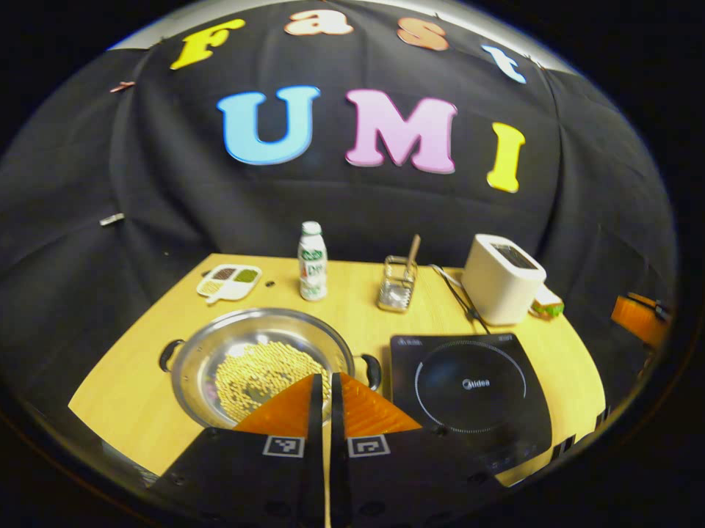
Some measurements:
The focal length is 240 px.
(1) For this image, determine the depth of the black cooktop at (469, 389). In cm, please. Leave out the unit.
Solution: 28
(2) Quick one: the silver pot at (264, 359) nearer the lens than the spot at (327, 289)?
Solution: Yep.
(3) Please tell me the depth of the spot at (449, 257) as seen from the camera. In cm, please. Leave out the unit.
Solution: 82
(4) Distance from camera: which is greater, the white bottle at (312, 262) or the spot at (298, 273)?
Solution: spot at (298, 273)
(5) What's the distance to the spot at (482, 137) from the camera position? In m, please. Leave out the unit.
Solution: 0.61
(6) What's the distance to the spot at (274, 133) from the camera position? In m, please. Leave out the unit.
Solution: 0.59
